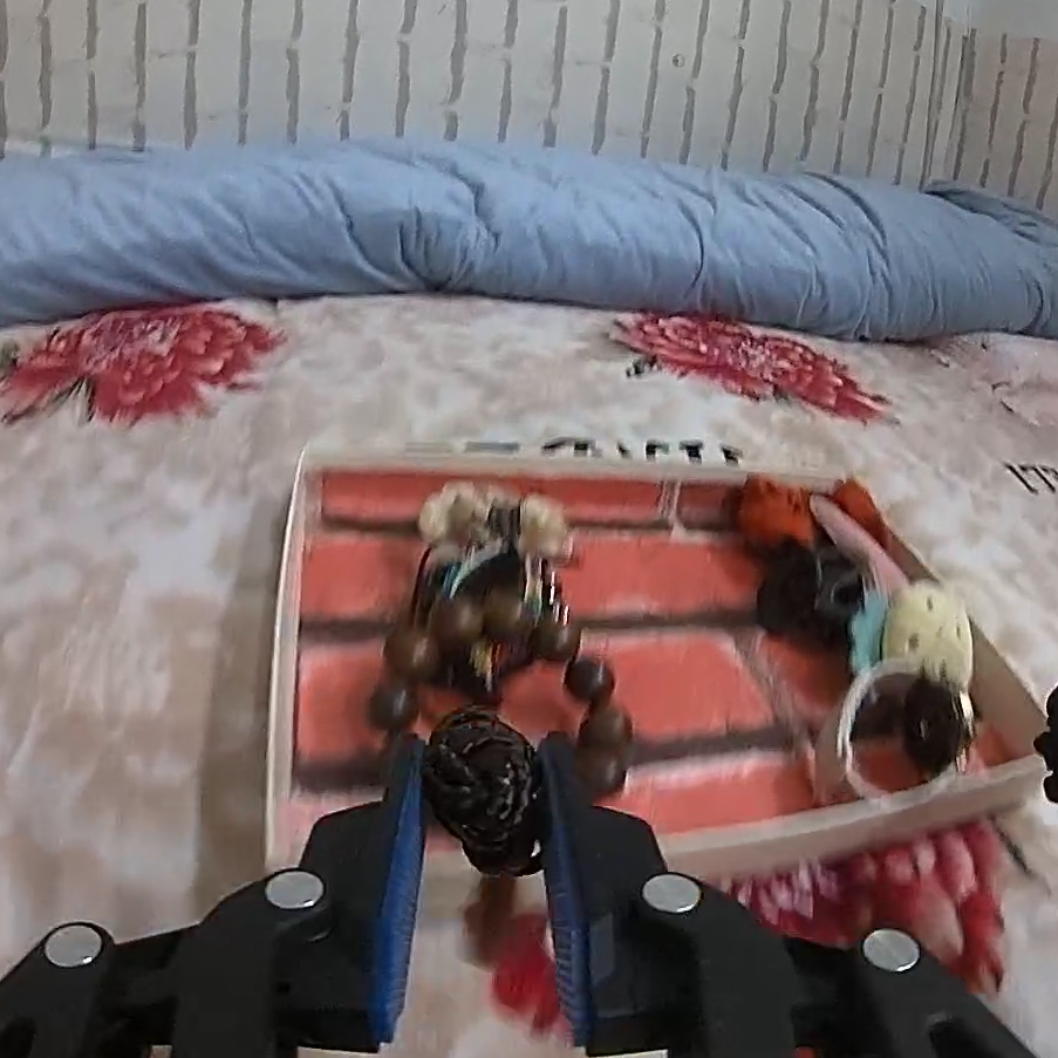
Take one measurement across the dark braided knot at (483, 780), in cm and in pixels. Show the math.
True span ≈ 3.0 cm
Opposite edges: (483, 709), (483, 873)
Span in the image = 873 − 709 = 164 px
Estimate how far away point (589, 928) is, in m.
0.07
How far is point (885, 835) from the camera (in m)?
0.23
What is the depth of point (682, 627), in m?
0.33
